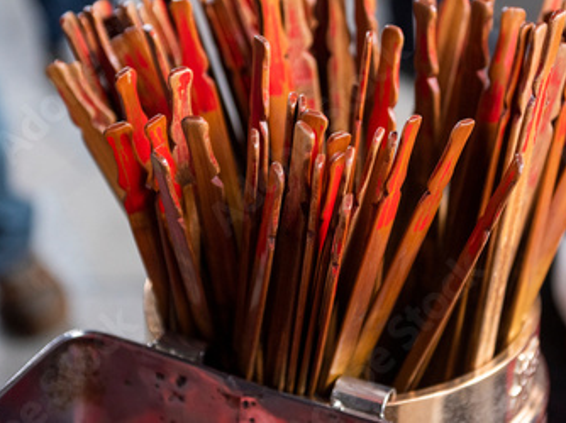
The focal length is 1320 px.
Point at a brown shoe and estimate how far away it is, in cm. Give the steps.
Pixel: (31, 300)
Opposite edges: (24, 261), (36, 334)
Size in pixels = sqrt((36 - 24)^2 + (334 - 261)^2) = 74 px
Real size ≈ 11.0 cm
Distance = focal length * real size / size in pixels = 1320 * 11.0 / 74 = 196.2 cm
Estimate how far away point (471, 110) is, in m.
1.175
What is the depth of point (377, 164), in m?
1.095
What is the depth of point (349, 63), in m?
1.204
